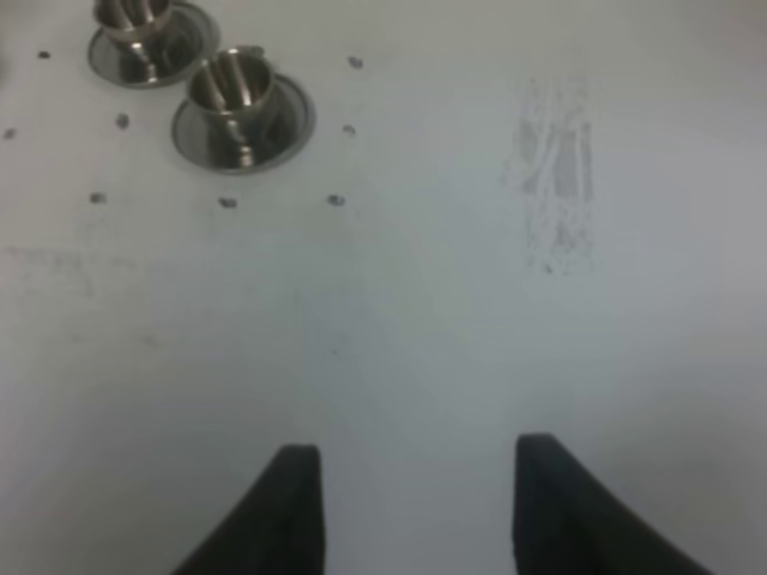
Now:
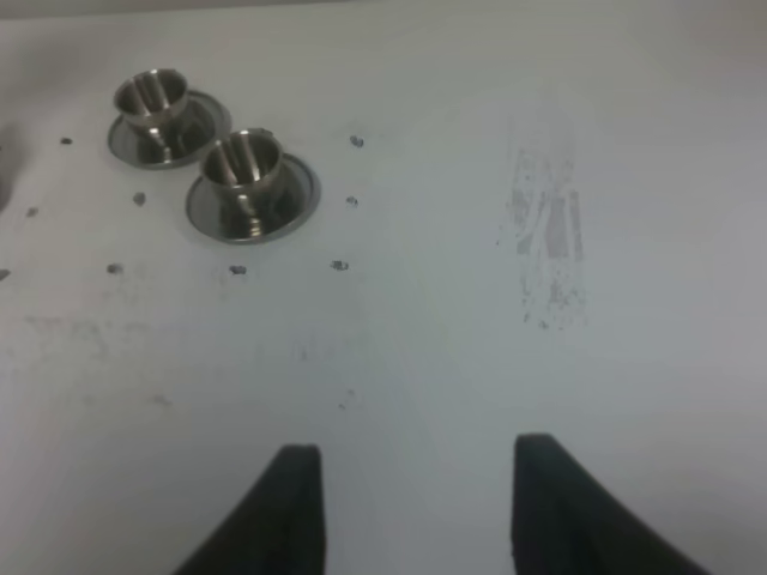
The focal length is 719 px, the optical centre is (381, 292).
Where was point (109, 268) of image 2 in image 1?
[91, 197]
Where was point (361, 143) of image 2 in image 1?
[360, 64]
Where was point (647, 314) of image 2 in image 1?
[657, 260]
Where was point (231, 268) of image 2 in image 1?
[221, 201]
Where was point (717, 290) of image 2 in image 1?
[731, 236]
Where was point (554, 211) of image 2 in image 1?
[563, 145]
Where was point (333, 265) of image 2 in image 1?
[329, 200]
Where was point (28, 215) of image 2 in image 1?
[5, 136]
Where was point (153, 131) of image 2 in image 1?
[137, 46]
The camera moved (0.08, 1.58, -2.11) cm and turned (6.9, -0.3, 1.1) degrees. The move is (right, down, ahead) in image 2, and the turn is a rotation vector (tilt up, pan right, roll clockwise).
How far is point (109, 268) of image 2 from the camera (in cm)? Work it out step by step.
Same point in image 1: (91, 197)
Lens distortion: small
Without the rotation = (91, 197) rotated by (-6.9, 0.3, -1.1) degrees = (97, 290)
Parallax in y = 290 - 268 = 22 px
Pixels from centre = 290 - 292 = -2 px
Depth = (focal length * move down - pixels from centre * move ahead) / parallax = (719 * 1.58 - (-2) * (-2.11)) / 22 = (1136.02 - 4.22) / 22 = 1131.8 / 22 = 51.4 cm
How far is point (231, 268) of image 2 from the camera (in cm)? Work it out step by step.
Same point in image 1: (221, 201)
Lens distortion: small
Without the rotation = (221, 201) rotated by (-6.9, 0.3, -1.1) degrees = (225, 291)
Parallax in y = 291 - 268 = 23 px
Pixels from centre = 291 - 292 = -1 px
Depth = (focal length * move down - pixels from centre * move ahead) / parallax = (719 * 1.58 - (-1) * (-2.11)) / 23 = (1136.02 - 2.11) / 23 = 1133.91 / 23 = 49.3 cm
